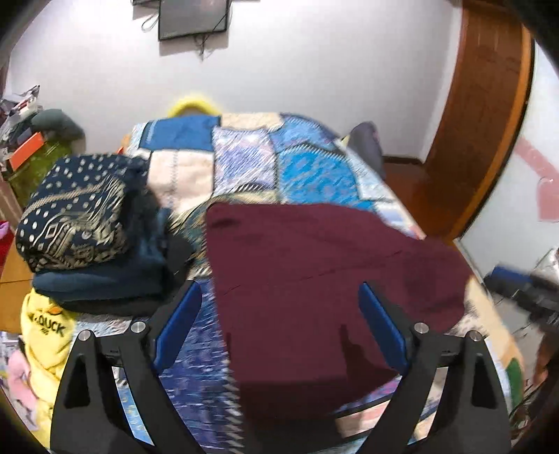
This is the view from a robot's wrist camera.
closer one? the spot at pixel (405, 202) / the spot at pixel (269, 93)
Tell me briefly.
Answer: The closer one is the spot at pixel (269, 93).
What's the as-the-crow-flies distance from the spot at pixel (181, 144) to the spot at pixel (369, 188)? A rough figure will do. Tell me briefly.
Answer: It's about 519 mm.
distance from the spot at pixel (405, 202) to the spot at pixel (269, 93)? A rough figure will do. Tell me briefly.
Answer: Looks like 1173 mm.
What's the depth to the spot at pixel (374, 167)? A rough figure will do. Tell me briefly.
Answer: Roughly 1344 mm from the viewpoint.
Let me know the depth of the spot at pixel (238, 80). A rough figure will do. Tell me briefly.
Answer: Depth: 1040 mm.
